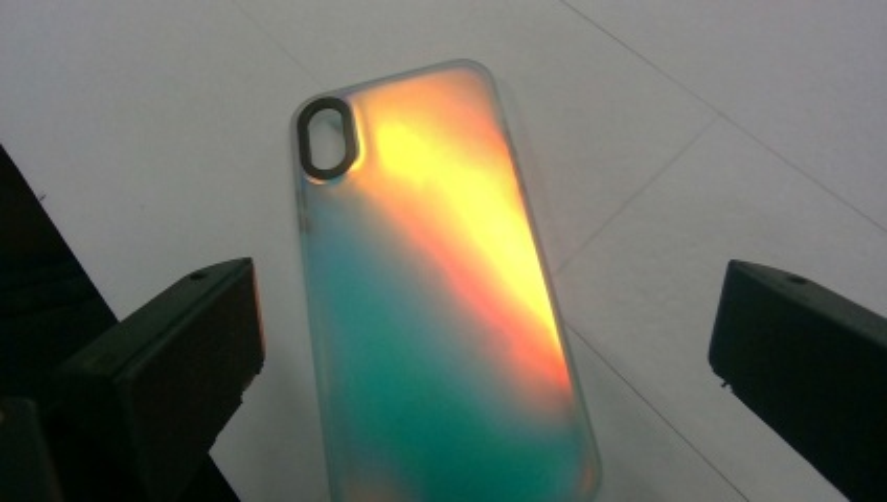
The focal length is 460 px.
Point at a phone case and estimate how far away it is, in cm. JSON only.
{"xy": [455, 415], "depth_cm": 13.9}
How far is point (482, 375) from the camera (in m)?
0.141
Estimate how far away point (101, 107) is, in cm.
18.3
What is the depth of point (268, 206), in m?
0.164
